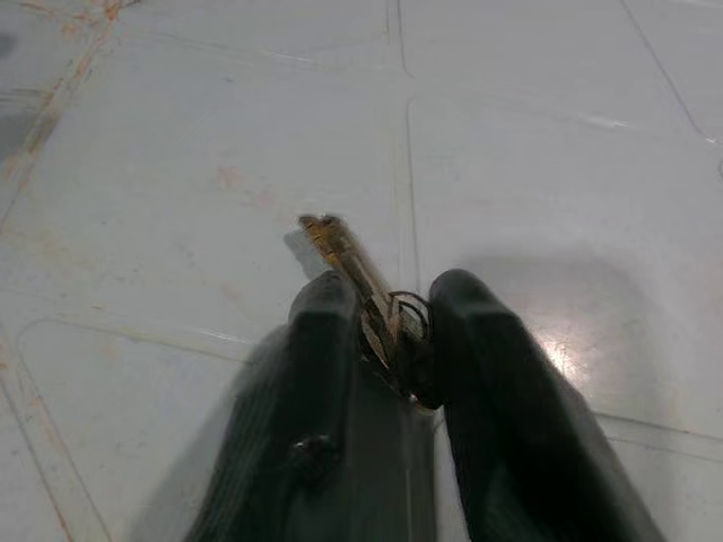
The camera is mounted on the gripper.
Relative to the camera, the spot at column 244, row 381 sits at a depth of 9.8 centimeters.
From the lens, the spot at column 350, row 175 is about 13.3 centimeters away.
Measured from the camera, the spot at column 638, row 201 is 14.1 centimeters away.
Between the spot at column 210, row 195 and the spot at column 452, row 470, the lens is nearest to the spot at column 452, row 470.
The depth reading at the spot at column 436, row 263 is 11.8 centimeters.
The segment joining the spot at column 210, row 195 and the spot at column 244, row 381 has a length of 5.4 centimeters.
